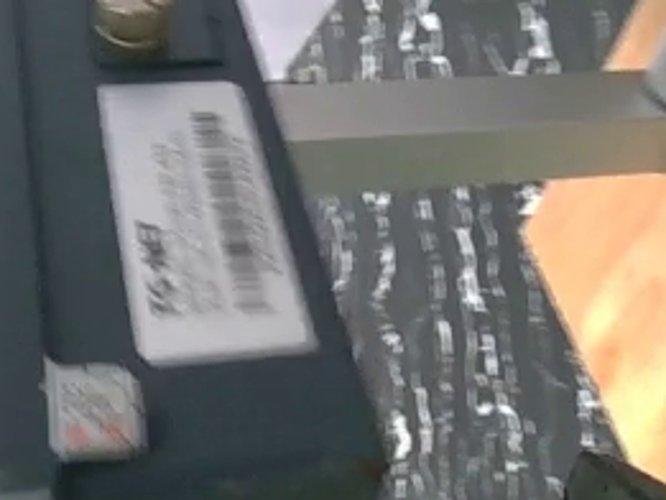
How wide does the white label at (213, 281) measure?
2.1 cm
